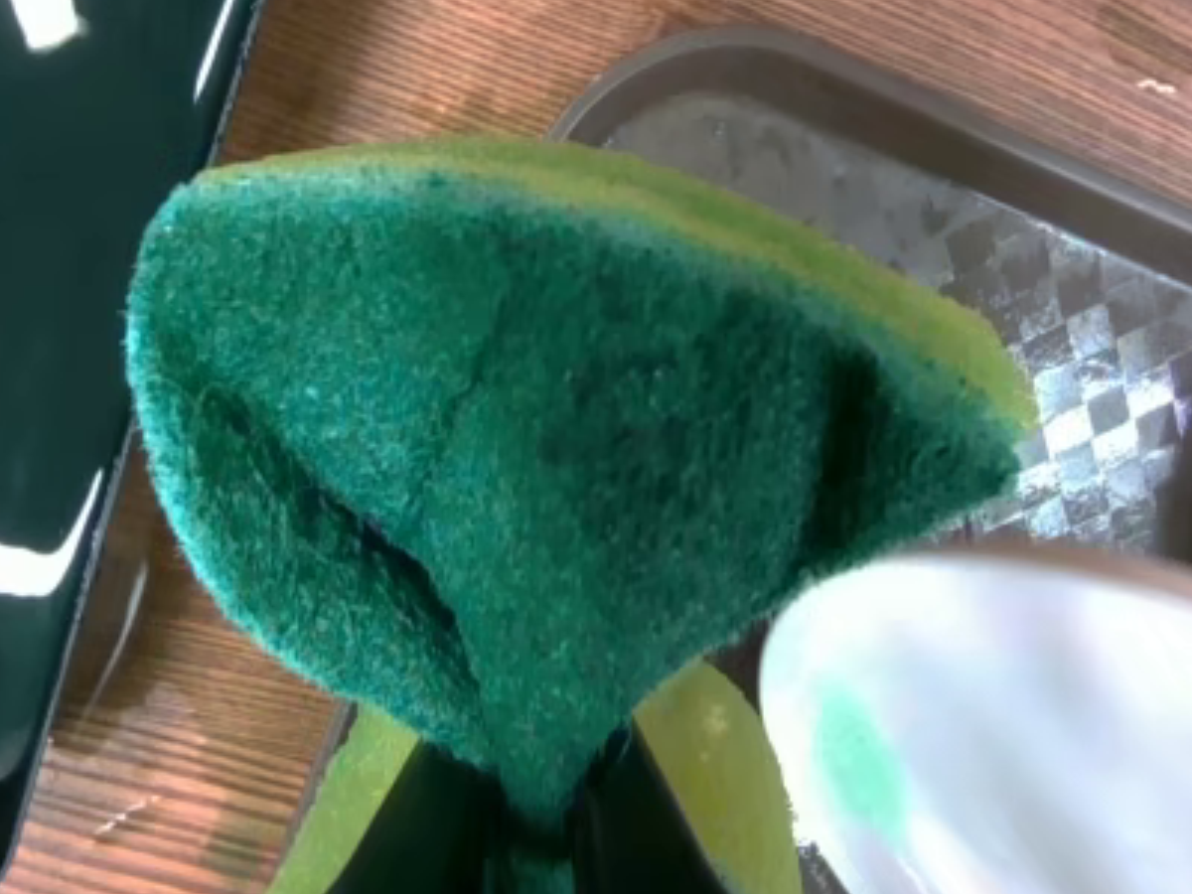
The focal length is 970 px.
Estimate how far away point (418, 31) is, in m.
0.21
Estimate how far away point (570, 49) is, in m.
0.22
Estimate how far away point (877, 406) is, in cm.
6.4
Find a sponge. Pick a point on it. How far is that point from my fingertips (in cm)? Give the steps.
Where the fingertips would meet: pixel (527, 738), depth ~ 9.5 cm
Sponge: pixel (537, 424), depth ~ 6.7 cm
Forward = object depth - fingertip depth = 6.7 - 9.5 = -2.8 cm
Right of the fingertips ~ 0.1 cm
Down from the fingertips ~ -3.2 cm
Total distance = sqrt(forward**2 + right**2 + down**2) = sqrt((-2.8)**2 + 0.1**2 + (-3.2)**2) = 4.3 cm
